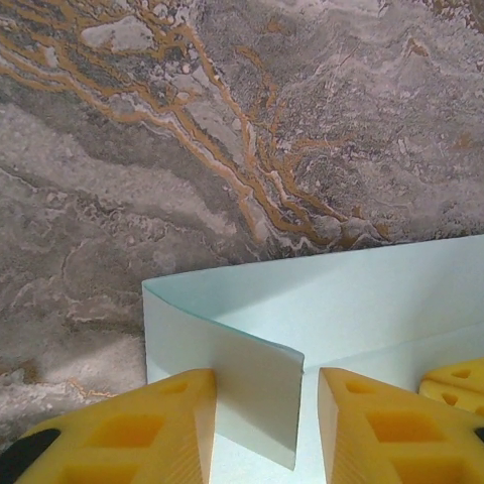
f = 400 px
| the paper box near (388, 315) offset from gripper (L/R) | Right 4 cm |
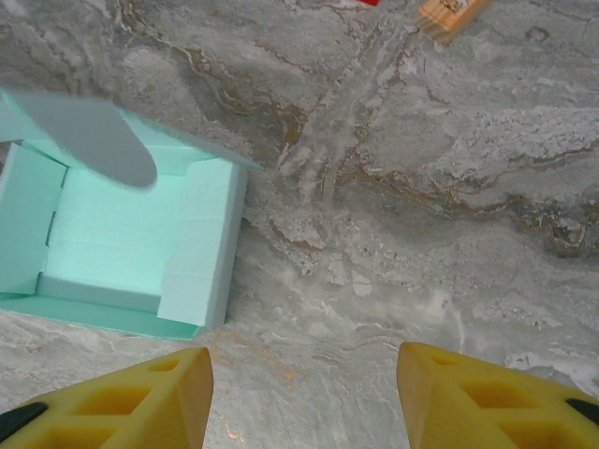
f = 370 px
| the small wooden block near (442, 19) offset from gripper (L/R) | Right 9 cm |
